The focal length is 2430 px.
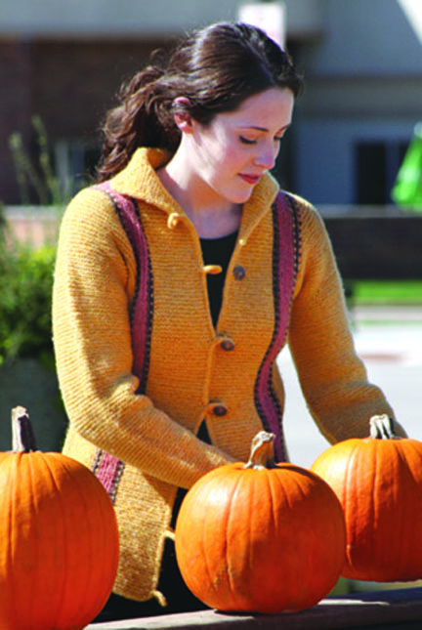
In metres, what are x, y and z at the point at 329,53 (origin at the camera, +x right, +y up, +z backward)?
(2.67, 5.88, -54.59)

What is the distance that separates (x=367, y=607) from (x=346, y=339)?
4.36 feet

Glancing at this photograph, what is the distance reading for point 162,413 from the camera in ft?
16.5

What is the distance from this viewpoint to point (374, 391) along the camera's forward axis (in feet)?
18.2

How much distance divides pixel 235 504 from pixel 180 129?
1.26 m

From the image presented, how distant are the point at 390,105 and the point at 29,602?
168ft

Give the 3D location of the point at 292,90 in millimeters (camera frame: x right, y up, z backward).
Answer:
(177, 487, -5266)

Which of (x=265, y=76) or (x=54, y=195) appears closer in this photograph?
(x=265, y=76)

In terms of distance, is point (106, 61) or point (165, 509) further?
point (106, 61)

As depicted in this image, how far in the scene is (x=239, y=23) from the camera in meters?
5.36

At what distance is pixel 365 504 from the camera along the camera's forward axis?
5008 mm

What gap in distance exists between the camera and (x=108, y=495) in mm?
4805

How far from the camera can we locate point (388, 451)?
5.04 metres

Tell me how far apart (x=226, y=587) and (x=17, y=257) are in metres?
7.08

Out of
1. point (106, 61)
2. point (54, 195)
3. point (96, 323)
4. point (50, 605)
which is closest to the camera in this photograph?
point (50, 605)

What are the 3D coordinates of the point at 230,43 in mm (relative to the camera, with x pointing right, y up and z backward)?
(41, 583, -5215)

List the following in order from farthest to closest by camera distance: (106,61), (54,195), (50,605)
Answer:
(106,61), (54,195), (50,605)

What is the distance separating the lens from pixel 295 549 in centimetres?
448

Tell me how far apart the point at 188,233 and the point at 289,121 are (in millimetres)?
344

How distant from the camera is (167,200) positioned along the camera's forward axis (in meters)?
5.34

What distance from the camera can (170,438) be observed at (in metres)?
4.99

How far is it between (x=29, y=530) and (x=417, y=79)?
50.3 metres
